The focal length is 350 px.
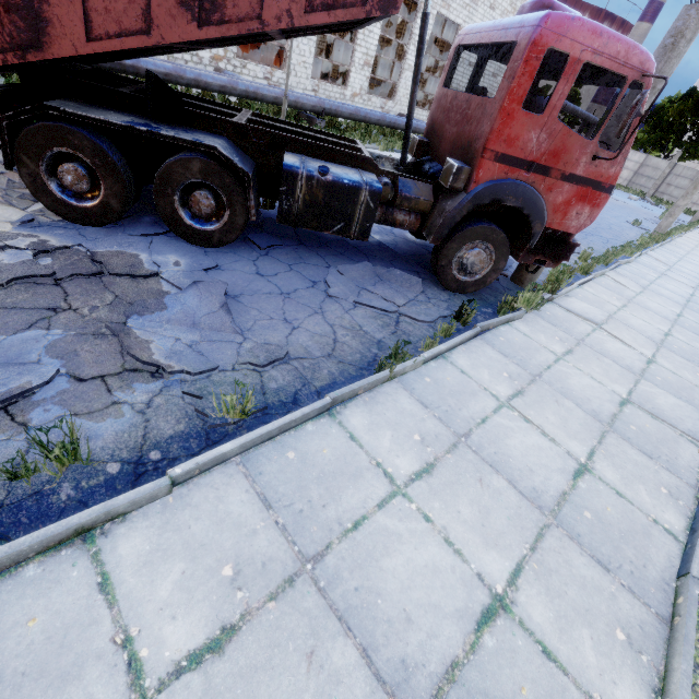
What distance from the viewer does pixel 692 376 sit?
6211 millimetres

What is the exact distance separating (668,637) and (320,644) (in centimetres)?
263

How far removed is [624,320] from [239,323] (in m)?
7.95

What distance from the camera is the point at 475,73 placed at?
6570mm

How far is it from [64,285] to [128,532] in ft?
10.2

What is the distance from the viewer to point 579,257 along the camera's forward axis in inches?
409

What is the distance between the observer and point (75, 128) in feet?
13.9

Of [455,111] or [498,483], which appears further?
[455,111]

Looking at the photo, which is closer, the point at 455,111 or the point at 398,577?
the point at 398,577

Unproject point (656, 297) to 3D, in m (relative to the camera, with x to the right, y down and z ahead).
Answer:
(8.35, -1.41, 9.49)

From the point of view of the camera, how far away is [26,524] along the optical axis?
2162 millimetres

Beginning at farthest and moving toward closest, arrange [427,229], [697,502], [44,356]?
[427,229] → [697,502] → [44,356]

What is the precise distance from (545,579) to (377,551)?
1.36 meters

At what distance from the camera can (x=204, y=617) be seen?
203cm

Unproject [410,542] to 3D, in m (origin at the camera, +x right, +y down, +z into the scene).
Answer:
(0.46, 1.47, 2.67)

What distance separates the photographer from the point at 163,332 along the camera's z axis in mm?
3754

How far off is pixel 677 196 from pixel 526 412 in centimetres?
5089

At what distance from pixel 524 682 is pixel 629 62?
650cm

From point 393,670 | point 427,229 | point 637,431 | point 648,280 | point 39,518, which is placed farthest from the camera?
point 648,280

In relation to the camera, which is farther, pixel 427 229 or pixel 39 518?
pixel 427 229

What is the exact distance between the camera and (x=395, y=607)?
2.31 m

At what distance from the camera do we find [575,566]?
9.36 feet

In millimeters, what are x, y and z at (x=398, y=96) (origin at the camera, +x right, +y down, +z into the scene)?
(3381, -17589, 24312)
